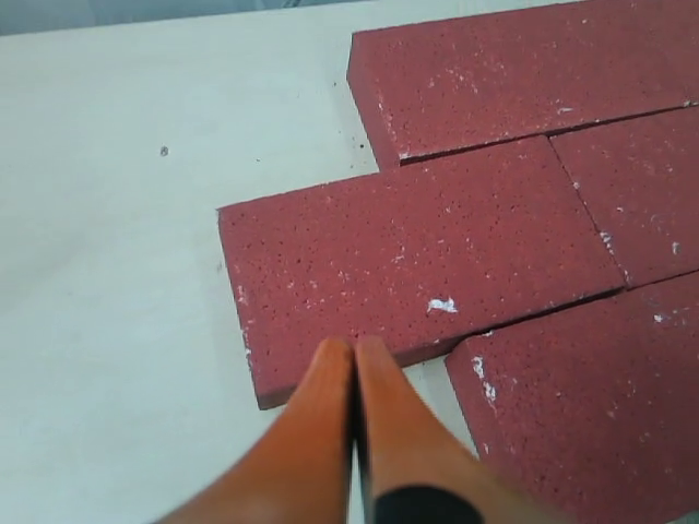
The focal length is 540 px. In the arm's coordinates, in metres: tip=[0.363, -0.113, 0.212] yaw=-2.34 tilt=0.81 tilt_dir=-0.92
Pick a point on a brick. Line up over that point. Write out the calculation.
Brick: pixel (442, 86)
Spot straight below the gripper: (297, 443)
Offset right in the picture ≈ 0.097 m
Offset up in the picture ≈ 0.247 m
Picture right, in the arm's axes = (cos(yaw), sin(yaw)) = (cos(-2.34), sin(-2.34)) = (-0.696, -0.718)
Picture up, in the arm's axes = (-sin(yaw), cos(yaw)) = (0.718, -0.696)
Move = offset right * picture right + offset up * picture up = 0.097 * (-0.696, -0.718) + 0.247 * (0.718, -0.696) = (0.110, -0.242) m
Target = tip + move = (0.363, -0.113) + (0.110, -0.242) = (0.473, -0.355) m
Length of the move = sqrt(0.110^2 + (-0.242)^2) = 0.266 m
Lined up already (within 0.02 m)? 0.266 >= 0.02, so no
